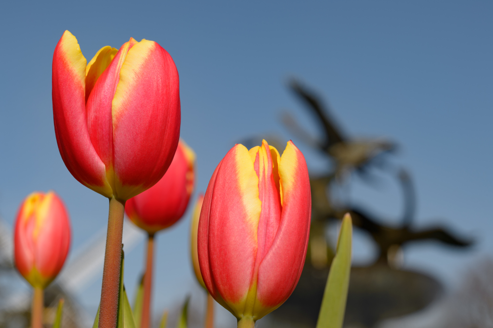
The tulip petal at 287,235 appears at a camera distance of 25 centimetres.
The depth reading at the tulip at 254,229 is 25 centimetres.
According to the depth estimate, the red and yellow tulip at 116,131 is 25 centimetres from the camera.
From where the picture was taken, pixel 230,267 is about 25 centimetres away.
